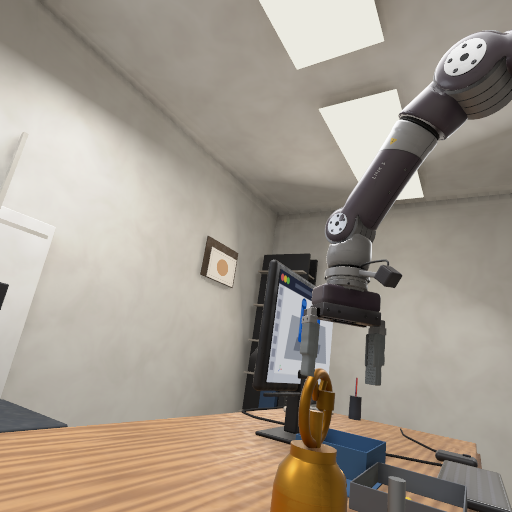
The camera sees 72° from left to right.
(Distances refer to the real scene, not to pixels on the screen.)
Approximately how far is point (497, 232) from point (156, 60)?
3.356 meters

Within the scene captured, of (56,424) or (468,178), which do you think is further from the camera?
(468,178)

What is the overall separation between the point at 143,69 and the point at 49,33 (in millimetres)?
596

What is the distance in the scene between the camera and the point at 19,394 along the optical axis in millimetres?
2001

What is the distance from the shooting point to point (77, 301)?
231.0cm

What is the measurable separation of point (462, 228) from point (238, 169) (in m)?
2.367

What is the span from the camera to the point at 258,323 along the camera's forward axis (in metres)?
4.065

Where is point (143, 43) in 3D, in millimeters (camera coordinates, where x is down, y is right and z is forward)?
(-1416, -750, 2336)

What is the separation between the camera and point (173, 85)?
2.671 meters

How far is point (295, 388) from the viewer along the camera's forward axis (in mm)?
1389

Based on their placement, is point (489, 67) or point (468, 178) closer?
point (489, 67)

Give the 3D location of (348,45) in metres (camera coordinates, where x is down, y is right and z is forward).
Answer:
(-1.245, 0.547, 2.074)

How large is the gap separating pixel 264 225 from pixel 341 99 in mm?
2103

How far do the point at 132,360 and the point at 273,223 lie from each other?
2.616 metres

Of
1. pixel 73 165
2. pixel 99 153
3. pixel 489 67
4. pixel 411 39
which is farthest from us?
pixel 99 153

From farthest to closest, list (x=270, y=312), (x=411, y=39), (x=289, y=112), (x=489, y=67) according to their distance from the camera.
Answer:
(x=289, y=112) > (x=411, y=39) > (x=270, y=312) > (x=489, y=67)

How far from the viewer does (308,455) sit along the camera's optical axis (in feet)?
1.663

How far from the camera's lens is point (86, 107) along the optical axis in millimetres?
2399

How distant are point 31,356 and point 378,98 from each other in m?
2.772

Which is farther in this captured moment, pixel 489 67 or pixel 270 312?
pixel 270 312

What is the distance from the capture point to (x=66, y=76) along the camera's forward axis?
7.494 ft

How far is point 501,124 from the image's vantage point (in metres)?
2.570

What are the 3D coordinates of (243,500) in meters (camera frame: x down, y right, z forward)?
(0.485, -0.025, 0.695)
